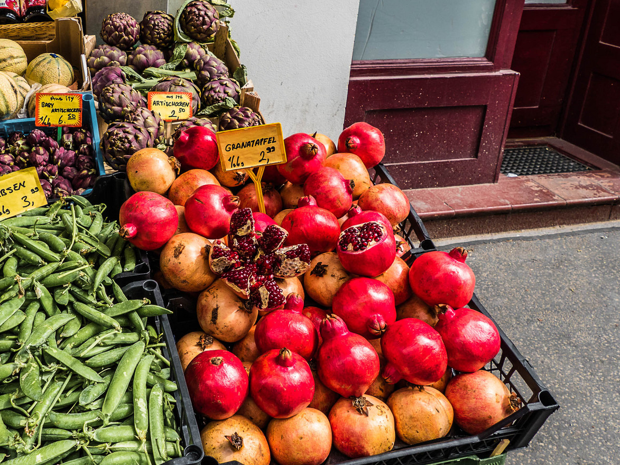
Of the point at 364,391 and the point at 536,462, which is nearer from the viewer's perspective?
the point at 364,391

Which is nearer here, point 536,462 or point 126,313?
point 126,313

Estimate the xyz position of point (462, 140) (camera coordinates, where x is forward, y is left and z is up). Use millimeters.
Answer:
(4812, -1269, 764)

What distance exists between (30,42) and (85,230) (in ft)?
5.74

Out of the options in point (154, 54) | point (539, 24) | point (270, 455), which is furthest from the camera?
point (539, 24)

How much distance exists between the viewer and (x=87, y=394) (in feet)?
4.87

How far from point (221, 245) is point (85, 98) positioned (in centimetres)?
135

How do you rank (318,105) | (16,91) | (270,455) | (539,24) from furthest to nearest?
(539,24) → (318,105) → (16,91) → (270,455)

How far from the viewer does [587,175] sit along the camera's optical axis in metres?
5.38

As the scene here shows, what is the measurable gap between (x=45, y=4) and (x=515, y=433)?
10.9 ft

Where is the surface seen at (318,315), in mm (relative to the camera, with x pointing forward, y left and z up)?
(1923, -28, -278)

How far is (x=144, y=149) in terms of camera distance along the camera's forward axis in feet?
7.21

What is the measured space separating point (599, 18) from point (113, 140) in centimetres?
497

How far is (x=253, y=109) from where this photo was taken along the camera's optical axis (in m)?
3.18

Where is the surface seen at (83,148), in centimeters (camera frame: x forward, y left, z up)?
(262, 103, 38)

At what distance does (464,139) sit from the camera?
189 inches

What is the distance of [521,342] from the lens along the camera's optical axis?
3583 mm

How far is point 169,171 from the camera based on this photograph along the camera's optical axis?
2.16 meters

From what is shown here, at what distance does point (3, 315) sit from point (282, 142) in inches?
40.4

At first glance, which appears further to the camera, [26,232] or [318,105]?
[318,105]

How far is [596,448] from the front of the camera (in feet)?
9.39

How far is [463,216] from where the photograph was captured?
4621mm

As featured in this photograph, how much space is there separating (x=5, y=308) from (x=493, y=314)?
3101mm
